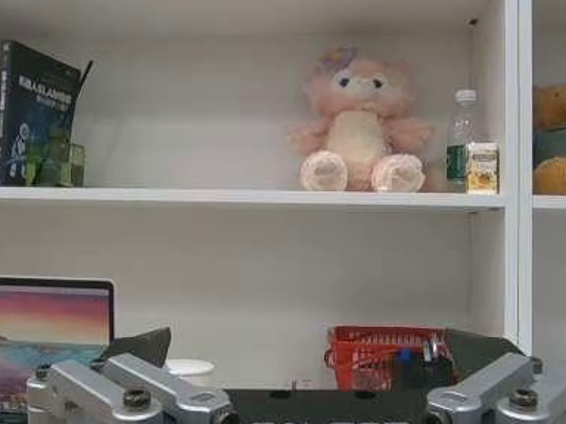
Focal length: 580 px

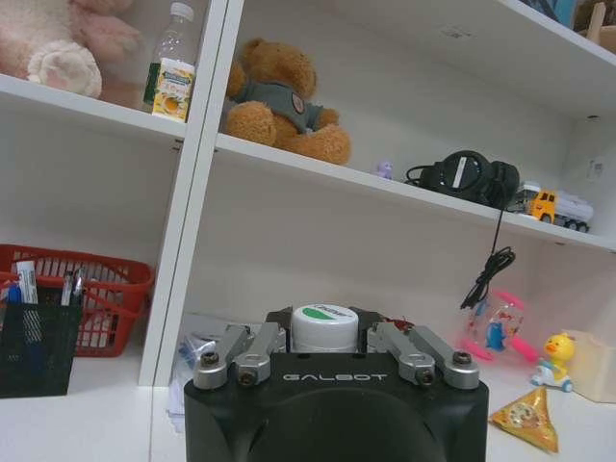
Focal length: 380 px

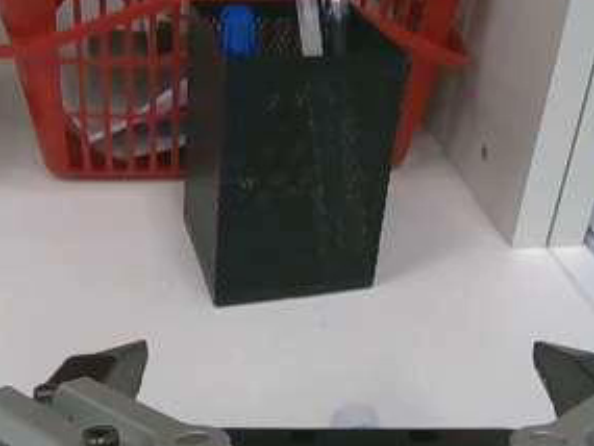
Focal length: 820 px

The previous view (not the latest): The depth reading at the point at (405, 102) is 84.3 centimetres.
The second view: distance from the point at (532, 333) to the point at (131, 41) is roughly 117.0 centimetres
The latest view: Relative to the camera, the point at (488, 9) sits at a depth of 41.1 centimetres.
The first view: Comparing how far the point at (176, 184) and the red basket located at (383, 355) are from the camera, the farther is the point at (176, 184).
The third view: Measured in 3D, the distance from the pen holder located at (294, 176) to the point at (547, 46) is 13.1 centimetres.
